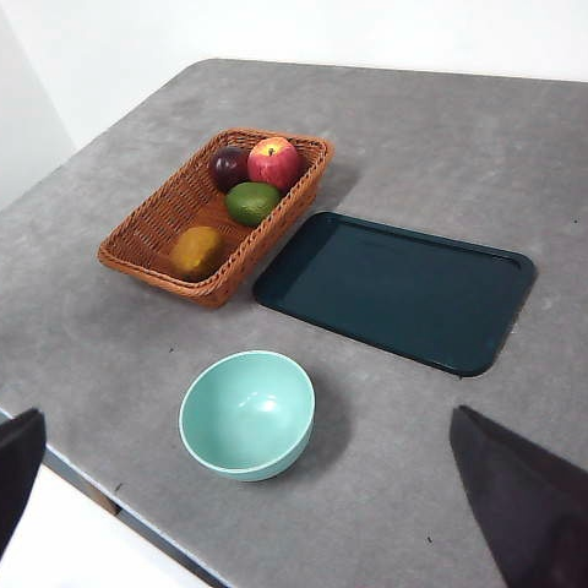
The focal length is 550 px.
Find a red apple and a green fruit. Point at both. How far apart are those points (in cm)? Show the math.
Red apple: pixel (275, 159), depth: about 68.6 cm
Green fruit: pixel (250, 201), depth: about 67.2 cm
Offset across the image: about 6.2 cm
Depth offset = 68.6 - 67.2 = 1.4 cm
Straight-line distance = sqrt(offset across the image^2 + depth offset^2) = sqrt(6.2^2 + 1.4^2) = 6.4 cm
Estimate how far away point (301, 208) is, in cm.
70.4
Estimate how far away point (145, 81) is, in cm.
132.7
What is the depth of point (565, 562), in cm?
8.5
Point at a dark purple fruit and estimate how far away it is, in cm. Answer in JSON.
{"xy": [228, 168], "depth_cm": 72.5}
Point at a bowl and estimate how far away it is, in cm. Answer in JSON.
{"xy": [246, 409], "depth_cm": 52.3}
